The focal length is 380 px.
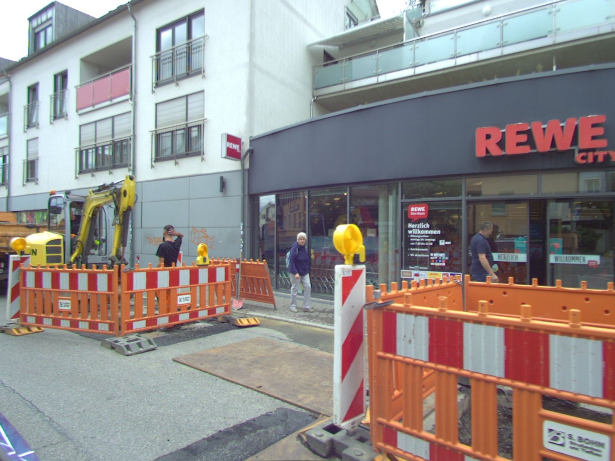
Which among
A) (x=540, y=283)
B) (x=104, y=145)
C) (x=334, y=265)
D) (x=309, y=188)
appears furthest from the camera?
(x=104, y=145)

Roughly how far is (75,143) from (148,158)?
5.51m

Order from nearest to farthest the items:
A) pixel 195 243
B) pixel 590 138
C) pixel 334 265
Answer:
1. pixel 590 138
2. pixel 334 265
3. pixel 195 243

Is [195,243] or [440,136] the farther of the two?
[195,243]

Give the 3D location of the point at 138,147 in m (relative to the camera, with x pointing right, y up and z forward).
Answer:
(-6.59, 3.14, 14.81)

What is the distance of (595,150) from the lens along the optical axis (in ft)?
21.7

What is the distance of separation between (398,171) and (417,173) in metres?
0.42

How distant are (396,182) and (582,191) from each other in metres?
3.38

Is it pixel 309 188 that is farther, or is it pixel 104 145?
pixel 104 145

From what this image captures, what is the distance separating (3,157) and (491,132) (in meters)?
25.4

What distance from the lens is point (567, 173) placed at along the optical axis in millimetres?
7409

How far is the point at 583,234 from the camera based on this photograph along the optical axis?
38.8ft

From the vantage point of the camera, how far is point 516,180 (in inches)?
307

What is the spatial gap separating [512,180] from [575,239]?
578cm

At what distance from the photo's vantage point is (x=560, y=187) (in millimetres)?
7458

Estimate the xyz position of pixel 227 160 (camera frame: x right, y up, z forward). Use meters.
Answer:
(-2.60, 2.19, 12.33)

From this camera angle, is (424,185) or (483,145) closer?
(483,145)

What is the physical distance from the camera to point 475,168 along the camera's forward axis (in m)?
7.50

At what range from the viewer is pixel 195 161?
43.0 feet

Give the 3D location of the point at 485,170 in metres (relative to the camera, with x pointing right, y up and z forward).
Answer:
(3.44, 1.12, 7.50)

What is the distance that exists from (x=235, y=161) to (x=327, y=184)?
3.90m

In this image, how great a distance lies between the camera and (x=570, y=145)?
22.1 feet

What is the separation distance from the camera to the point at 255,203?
39.6ft
